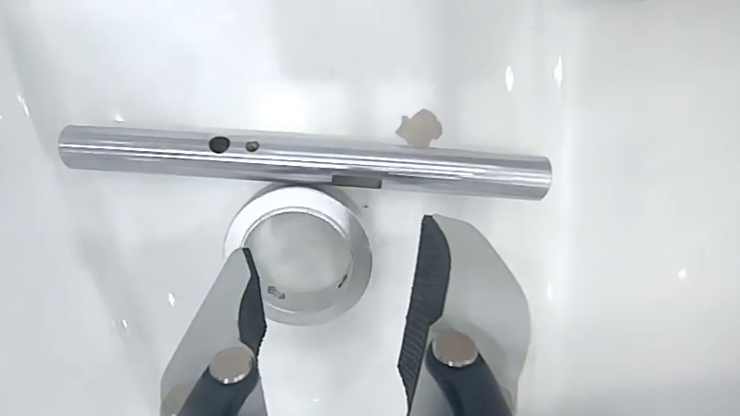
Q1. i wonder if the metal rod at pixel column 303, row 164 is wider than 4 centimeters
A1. No

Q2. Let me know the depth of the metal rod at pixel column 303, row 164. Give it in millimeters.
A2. Estimated at 149 millimeters.

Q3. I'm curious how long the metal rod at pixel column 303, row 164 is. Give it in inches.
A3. Roughly 6.5 inches at its longest.

